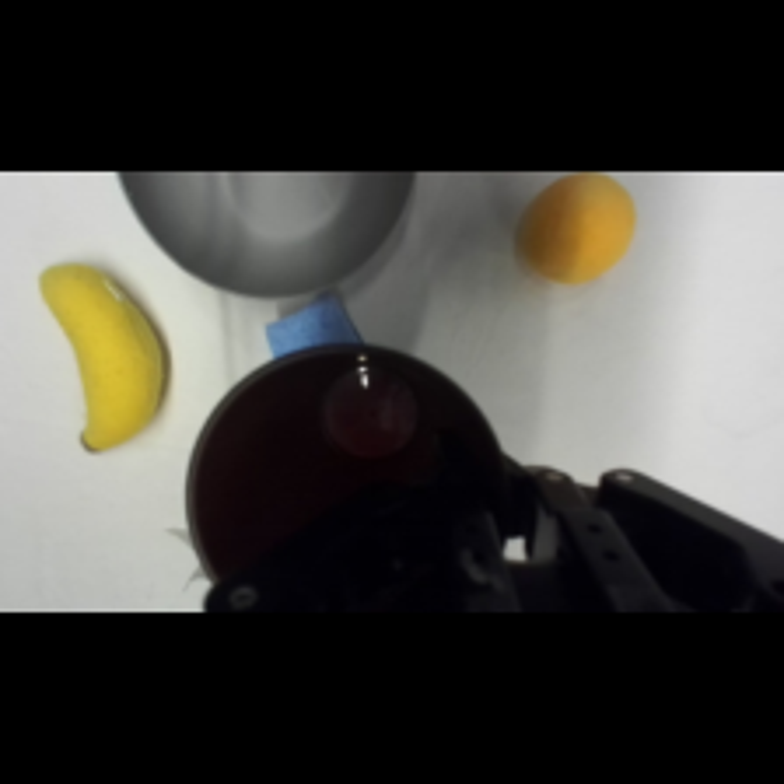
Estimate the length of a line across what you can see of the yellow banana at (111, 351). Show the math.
Actual span ≈ 12.7 cm
Endpoints: (88, 264), (135, 436)
Span in pixels = sqrt((135 - 88)^2 + (436 - 264)^2) = 178 px
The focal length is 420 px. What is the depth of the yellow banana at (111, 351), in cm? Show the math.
Distance = focal length * actual span / span in pixels = 420 * 12.7 / 178 = 30.0 cm
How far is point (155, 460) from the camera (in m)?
0.355
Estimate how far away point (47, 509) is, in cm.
36.8
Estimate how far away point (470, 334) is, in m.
0.324
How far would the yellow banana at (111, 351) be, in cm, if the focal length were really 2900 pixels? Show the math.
Distance = focal length * actual span / span in pixels = 2900 * 12.7 / 178 = 206.9 cm
